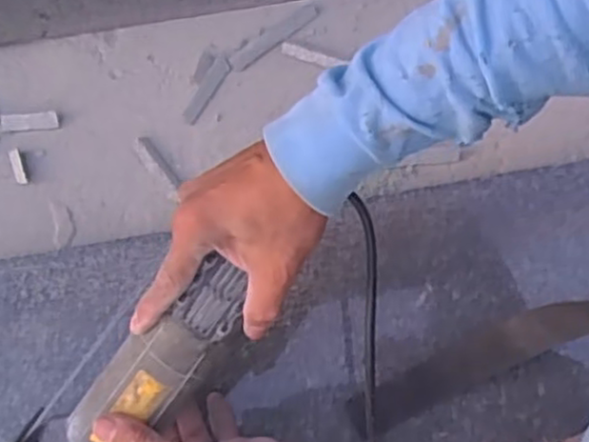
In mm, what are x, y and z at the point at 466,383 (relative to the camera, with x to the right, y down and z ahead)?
(133, 126, 541)

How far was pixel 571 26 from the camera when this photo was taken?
34.2 cm

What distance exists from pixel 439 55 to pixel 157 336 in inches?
9.20

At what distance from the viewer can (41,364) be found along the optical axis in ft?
1.755

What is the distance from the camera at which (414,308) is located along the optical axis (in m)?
0.557

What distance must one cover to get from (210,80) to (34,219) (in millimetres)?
199

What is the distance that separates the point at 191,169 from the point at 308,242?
0.775 ft

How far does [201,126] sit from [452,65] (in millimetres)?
316

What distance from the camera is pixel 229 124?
63.3cm

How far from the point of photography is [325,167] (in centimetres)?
39.0

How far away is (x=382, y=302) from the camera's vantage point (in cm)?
55.6

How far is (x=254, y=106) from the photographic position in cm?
63.9

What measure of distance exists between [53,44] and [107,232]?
0.641 ft

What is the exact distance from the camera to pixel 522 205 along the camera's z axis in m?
0.594

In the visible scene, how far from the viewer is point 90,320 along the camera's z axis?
1.793 ft

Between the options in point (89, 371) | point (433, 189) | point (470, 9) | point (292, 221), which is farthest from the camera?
point (433, 189)

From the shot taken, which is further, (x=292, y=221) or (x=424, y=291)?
(x=424, y=291)

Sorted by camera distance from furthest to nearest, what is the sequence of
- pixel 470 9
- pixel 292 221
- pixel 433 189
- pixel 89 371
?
1. pixel 433 189
2. pixel 89 371
3. pixel 292 221
4. pixel 470 9

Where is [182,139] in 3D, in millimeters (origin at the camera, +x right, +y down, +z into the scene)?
(-100, -72, 626)

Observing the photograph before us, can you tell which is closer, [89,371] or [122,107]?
[89,371]

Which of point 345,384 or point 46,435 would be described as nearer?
point 46,435

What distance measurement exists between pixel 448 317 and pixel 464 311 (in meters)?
0.014

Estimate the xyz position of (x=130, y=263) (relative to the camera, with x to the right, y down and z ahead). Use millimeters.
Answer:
(-132, 34, 563)
